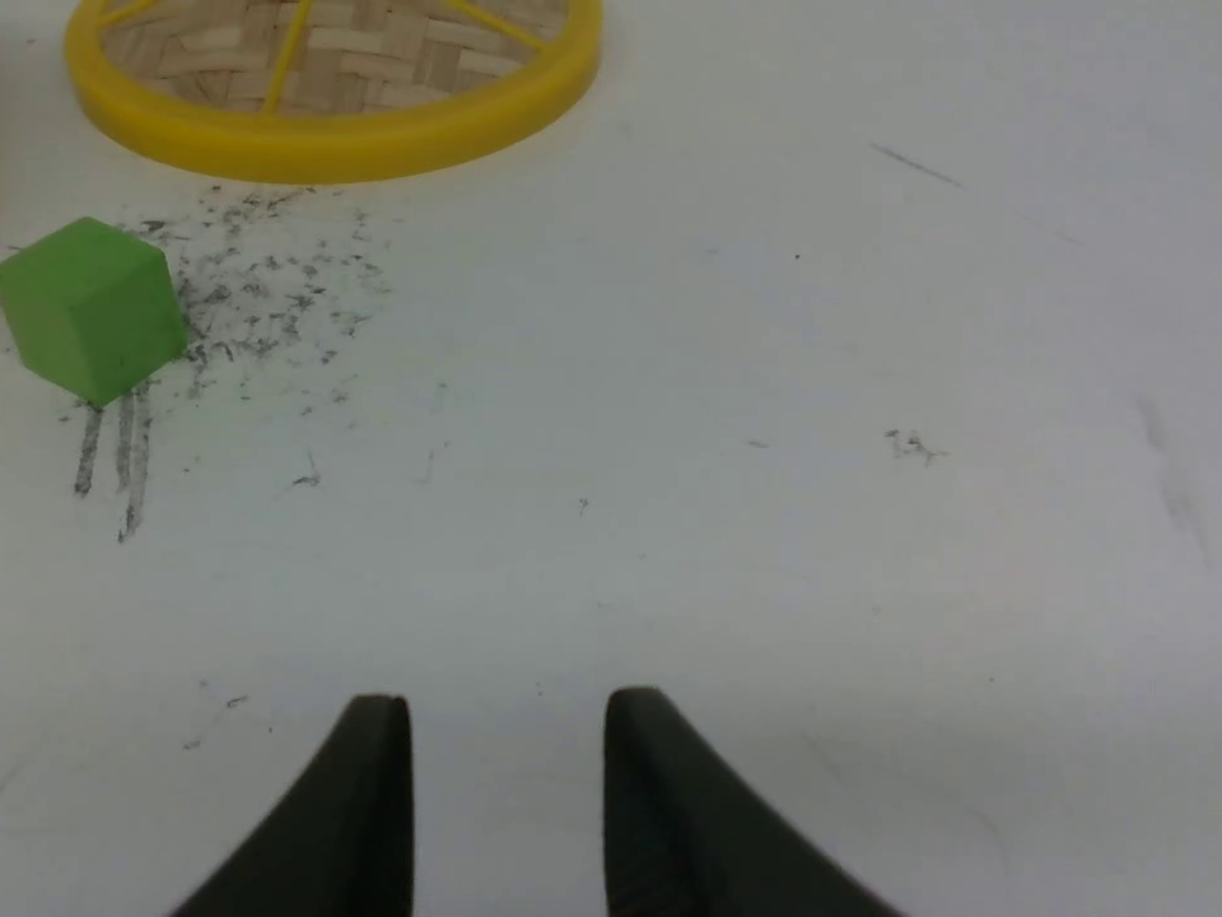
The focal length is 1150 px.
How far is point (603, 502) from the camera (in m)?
0.304
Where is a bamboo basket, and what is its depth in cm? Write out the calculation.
Position in the image: (266, 91)
Edge pixels: (79, 91), (583, 91)
Apparent size = 583 − 79 = 504 px
Real size ≈ 19.6 cm
Depth = focal length × real size ÷ apparent size = 1150 × 19.6 ÷ 504 = 44.7 cm
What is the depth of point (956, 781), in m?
0.242
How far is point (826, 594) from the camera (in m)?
0.279
